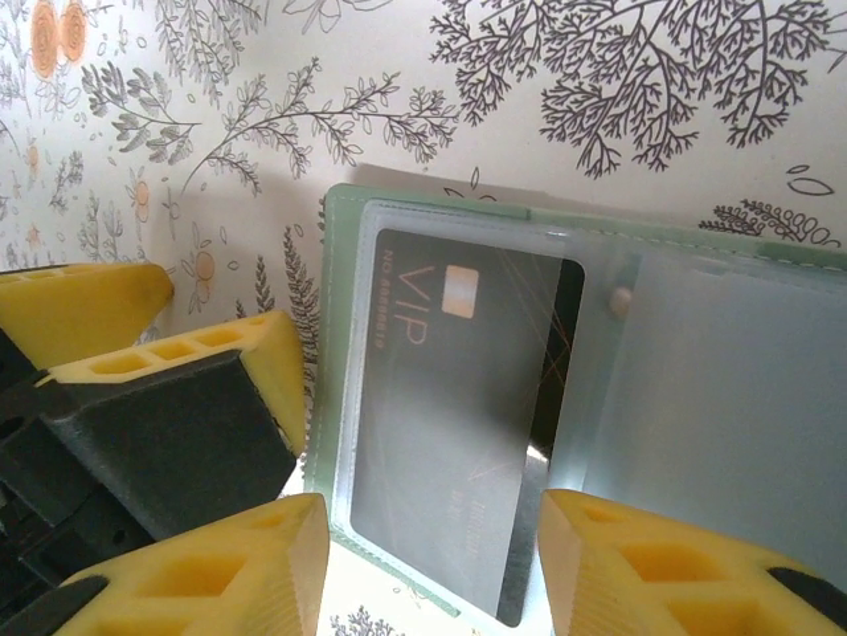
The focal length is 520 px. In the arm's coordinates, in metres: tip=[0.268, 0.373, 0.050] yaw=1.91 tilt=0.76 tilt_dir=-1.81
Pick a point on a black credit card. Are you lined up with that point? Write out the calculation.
Black credit card: at (457, 424)
Where the gripper would land, going straight down: (511, 470)
Offset right in the image ~ -0.014 m
Offset up in the image ~ 0.009 m
Image right, in the arm's axes = (cos(yaw), sin(yaw)) = (cos(1.91), sin(1.91)) = (-0.333, 0.943)
Image up, in the arm's axes = (-sin(yaw), cos(yaw)) = (-0.943, -0.333)
Move = offset right * image right + offset up * image up = -0.014 * (-0.333, 0.943) + 0.009 * (-0.943, -0.333) = (-0.004, -0.016) m
Goal = tip + move = (0.268, 0.373) + (-0.004, -0.016) = (0.264, 0.357) m
Length of the move = sqrt((-0.004)**2 + (-0.016)**2) = 0.016 m
Lined up (within 0.02 m)? 0.016 < 0.02, so yes
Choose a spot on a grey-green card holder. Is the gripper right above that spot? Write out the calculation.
Grey-green card holder: at (437, 225)
Where the gripper would land, going straight down: (511, 470)
Offset right in the image ~ -0.016 m
Offset up in the image ~ 0.056 m
Image right, in the arm's axes = (cos(yaw), sin(yaw)) = (cos(1.91), sin(1.91)) = (-0.333, 0.943)
Image up, in the arm's axes = (-sin(yaw), cos(yaw)) = (-0.943, -0.333)
Move = offset right * image right + offset up * image up = -0.016 * (-0.333, 0.943) + 0.056 * (-0.943, -0.333) = (-0.047, -0.034) m
Goal = tip + move = (0.268, 0.373) + (-0.047, -0.034) = (0.221, 0.339) m
Length of the move = sqrt((-0.047)**2 + (-0.034)**2) = 0.058 m
Lined up (within 0.02 m)? 0.058 >= 0.02, so no
